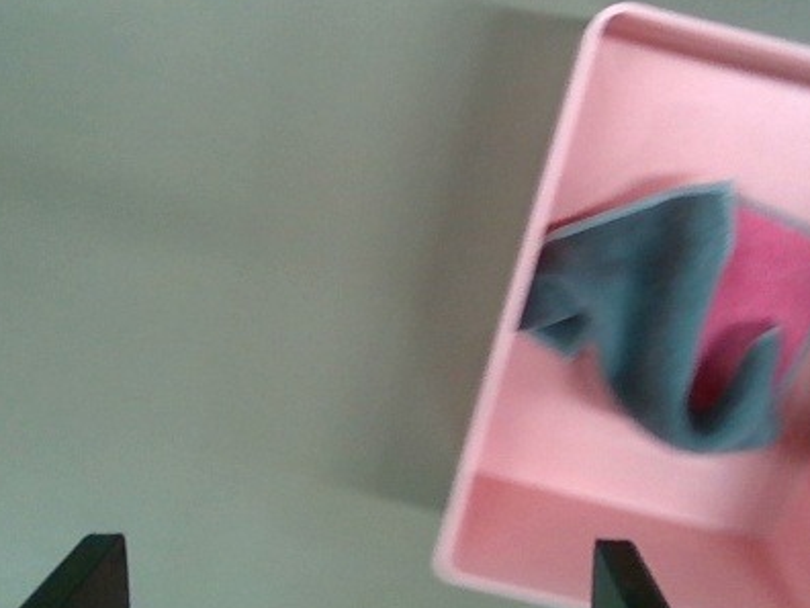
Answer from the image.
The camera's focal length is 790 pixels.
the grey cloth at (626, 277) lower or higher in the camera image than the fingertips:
Higher.
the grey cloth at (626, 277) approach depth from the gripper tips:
12.0 inches.
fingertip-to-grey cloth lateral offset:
5.3 inches to the right.
